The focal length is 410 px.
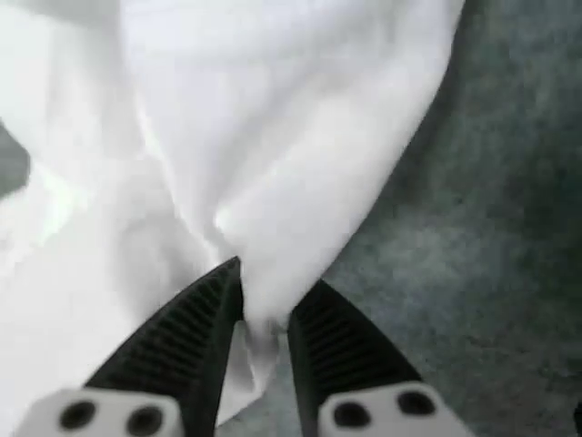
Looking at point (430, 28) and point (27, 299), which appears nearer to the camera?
point (430, 28)

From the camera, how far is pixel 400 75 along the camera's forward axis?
111mm

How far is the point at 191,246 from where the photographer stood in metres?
0.142

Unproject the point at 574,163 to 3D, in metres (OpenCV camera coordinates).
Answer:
(0.089, -0.015, 0.128)

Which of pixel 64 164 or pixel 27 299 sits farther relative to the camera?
pixel 27 299

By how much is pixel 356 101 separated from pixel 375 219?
43 mm

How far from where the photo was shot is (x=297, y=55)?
11.2cm

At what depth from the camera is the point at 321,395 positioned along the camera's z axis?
0.083 meters

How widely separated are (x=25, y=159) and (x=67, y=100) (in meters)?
0.030

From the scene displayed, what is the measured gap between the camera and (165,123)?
0.410ft

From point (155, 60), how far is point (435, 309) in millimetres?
127

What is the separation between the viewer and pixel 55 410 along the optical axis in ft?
0.237

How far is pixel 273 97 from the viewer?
0.117 meters

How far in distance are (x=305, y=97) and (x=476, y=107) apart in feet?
0.167

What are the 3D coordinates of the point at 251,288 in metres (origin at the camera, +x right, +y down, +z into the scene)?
(-0.010, 0.023, 0.125)

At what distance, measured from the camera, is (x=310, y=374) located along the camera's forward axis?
0.290 ft

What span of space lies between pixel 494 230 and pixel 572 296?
42mm

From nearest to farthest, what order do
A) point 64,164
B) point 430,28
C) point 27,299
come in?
point 430,28, point 64,164, point 27,299

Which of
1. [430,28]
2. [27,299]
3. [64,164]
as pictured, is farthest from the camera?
[27,299]

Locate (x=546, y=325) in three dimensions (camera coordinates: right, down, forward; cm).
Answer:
(9.7, 4.2, 15.5)

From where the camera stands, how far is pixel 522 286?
0.148 m

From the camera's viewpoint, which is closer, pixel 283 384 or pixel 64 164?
pixel 64 164

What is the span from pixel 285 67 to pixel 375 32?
0.025m
